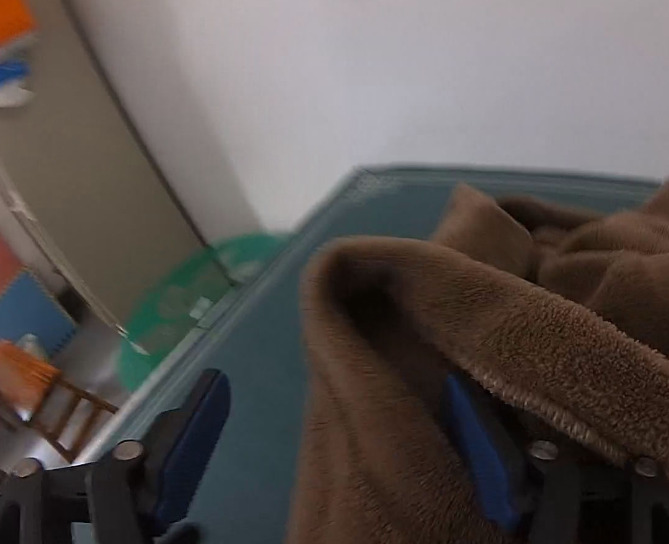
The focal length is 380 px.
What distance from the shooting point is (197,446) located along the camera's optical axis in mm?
80

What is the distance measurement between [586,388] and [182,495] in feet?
0.297

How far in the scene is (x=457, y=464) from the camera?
0.080 m

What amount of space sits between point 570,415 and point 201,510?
0.340 metres

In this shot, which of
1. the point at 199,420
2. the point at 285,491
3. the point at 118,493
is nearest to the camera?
the point at 118,493

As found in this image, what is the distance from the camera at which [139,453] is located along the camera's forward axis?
0.217 feet

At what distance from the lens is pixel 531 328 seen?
0.262ft

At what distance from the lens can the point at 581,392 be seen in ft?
0.220

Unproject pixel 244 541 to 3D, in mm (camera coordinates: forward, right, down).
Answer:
(258, -76, 230)

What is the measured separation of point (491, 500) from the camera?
6.3 centimetres

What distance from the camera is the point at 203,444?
0.083m

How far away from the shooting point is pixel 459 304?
0.309ft

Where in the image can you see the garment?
(606, 327)

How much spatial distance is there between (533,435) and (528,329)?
2.5 centimetres

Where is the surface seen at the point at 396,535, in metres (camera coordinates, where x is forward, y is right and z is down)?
(0.071, 0.014, 0.060)

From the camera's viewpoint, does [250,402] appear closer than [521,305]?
No

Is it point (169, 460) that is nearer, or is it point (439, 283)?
point (169, 460)
